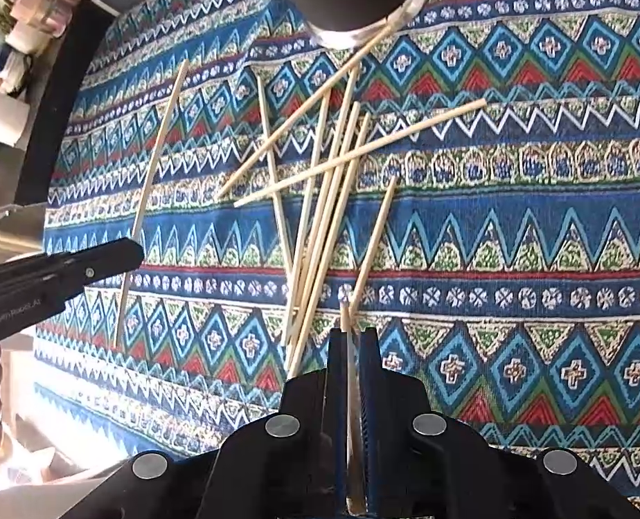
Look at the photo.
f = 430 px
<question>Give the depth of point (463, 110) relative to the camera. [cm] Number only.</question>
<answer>26.0</answer>
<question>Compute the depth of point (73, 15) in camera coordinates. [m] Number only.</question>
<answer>0.517</answer>
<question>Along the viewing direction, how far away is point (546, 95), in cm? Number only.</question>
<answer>23.3</answer>
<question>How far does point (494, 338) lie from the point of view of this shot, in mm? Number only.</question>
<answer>230</answer>
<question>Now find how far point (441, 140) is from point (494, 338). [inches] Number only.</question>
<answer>5.2</answer>
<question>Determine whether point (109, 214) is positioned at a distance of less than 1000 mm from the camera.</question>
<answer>Yes</answer>
